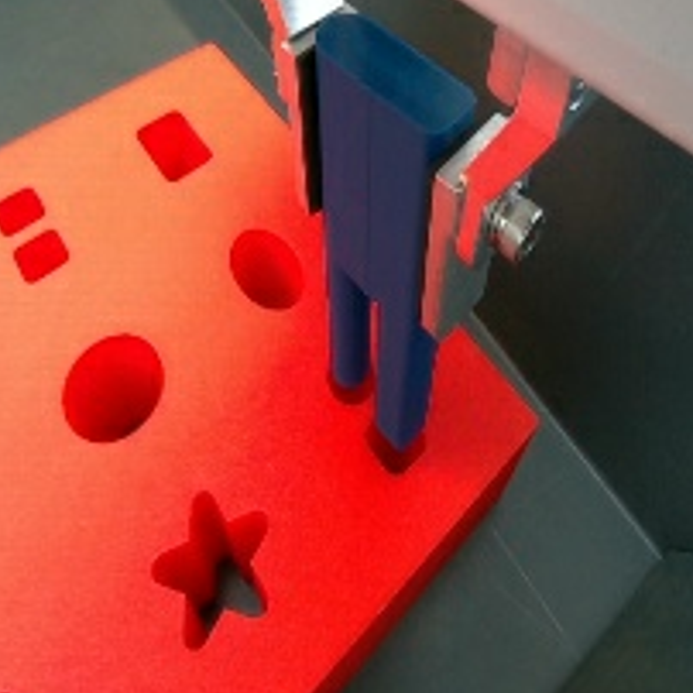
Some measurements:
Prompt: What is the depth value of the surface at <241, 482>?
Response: Looks like 18 cm.

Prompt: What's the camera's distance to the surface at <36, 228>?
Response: About 23 cm from the camera.

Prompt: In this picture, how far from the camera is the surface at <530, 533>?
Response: Looks like 23 cm.

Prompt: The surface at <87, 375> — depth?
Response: About 21 cm from the camera.

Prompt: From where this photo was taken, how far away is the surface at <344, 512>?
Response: 18 cm from the camera.

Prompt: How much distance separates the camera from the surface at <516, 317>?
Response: It's 26 cm away.

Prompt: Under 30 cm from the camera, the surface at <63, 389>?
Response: yes

